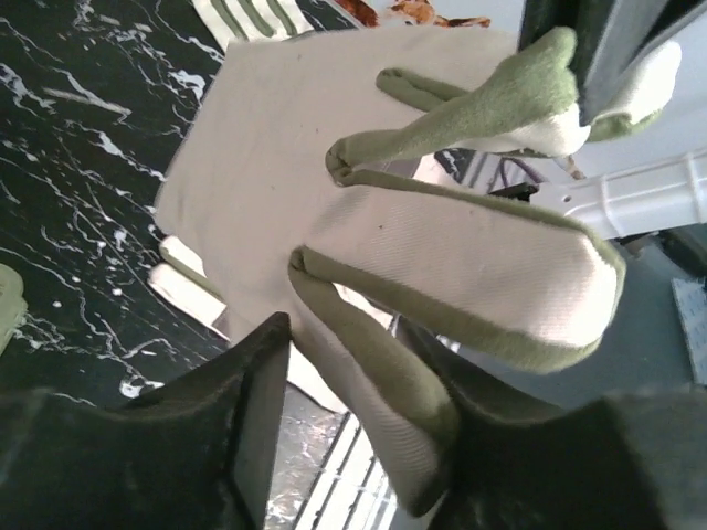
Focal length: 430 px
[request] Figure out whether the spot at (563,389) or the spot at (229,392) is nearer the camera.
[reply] the spot at (229,392)
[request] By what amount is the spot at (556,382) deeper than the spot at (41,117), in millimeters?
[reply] 167 mm
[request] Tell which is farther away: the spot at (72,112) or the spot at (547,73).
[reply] the spot at (72,112)
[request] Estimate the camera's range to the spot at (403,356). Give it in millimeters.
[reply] 86 mm
